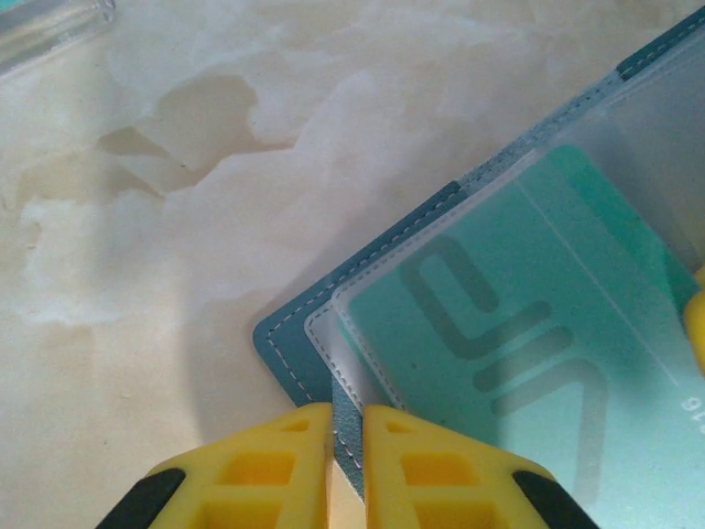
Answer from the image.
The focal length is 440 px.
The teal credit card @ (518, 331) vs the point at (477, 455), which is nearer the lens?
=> The point at (477, 455).
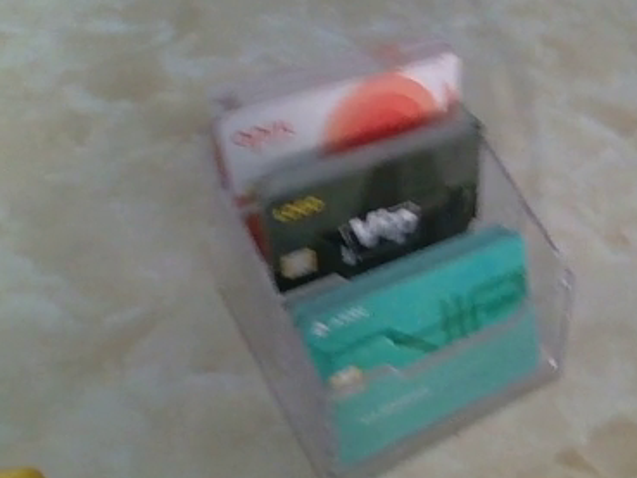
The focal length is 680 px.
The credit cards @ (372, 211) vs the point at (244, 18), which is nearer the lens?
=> The credit cards @ (372, 211).
